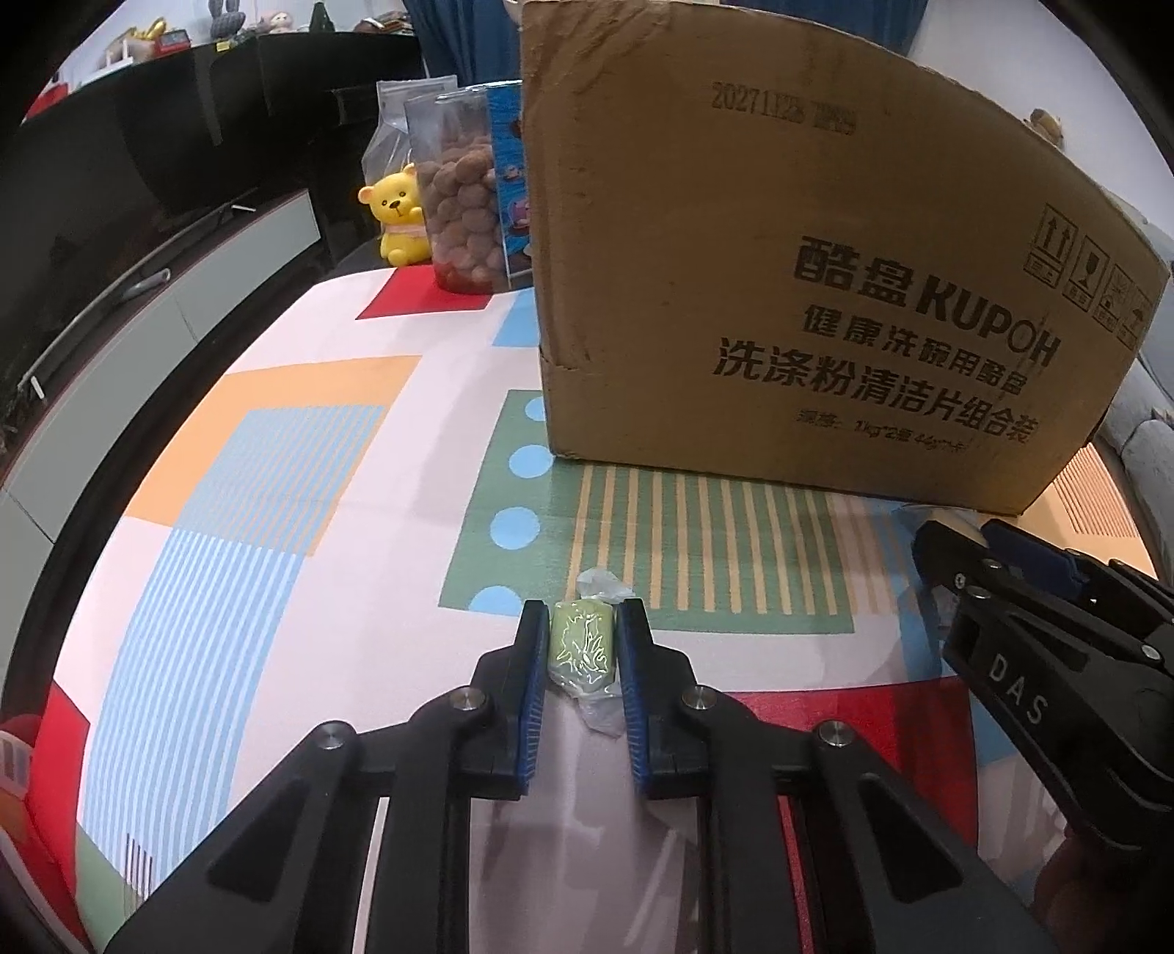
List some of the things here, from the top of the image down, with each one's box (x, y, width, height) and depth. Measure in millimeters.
- clear plastic snack jar: [406, 87, 102, 207]; 188 mm
- yellow bear figurine: [358, 164, 73, 103]; 277 mm
- clear plastic bag: [548, 567, 87, 171]; 112 mm

